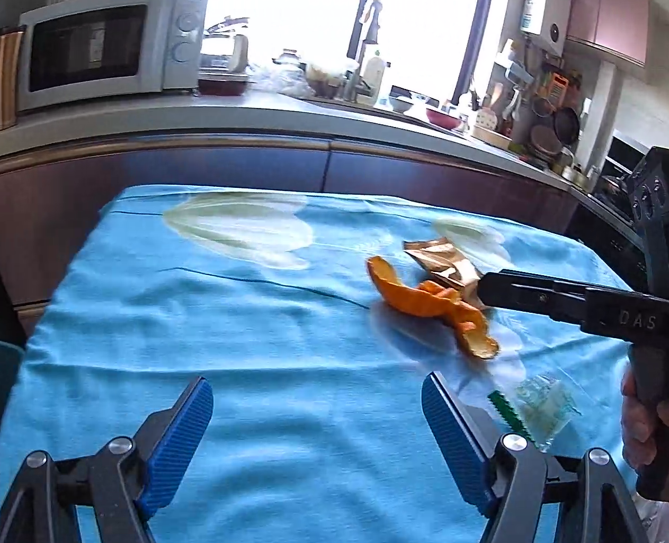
### dist the blue tablecloth near (x=261, y=352) to the kitchen counter near (x=219, y=119)? I need it in inches. Reply in plain English.
A string stretched from the blue tablecloth near (x=261, y=352) to the kitchen counter near (x=219, y=119) would measure 18.3 inches.

### dist the spot at (x=208, y=316) to the microwave near (x=103, y=51)? I need it in inches. Reply in plain English.
A string stretched from the spot at (x=208, y=316) to the microwave near (x=103, y=51) would measure 26.4 inches.

### dist the green strip near (x=534, y=408) to the crumpled gold snack bag near (x=442, y=262)? I need it in inches. Reply in plain English.
A string stretched from the green strip near (x=534, y=408) to the crumpled gold snack bag near (x=442, y=262) would measure 6.8 inches.

### dist the spot at (x=73, y=431) to the spot at (x=380, y=329)? I need it in inches. Reply in plain English.
A string stretched from the spot at (x=73, y=431) to the spot at (x=380, y=329) would measure 8.4 inches.

### dist the spot at (x=274, y=537) to the spot at (x=81, y=219)? I need it in inches. Reply in plain English.
A string stretched from the spot at (x=274, y=537) to the spot at (x=81, y=219) would measure 23.7 inches.

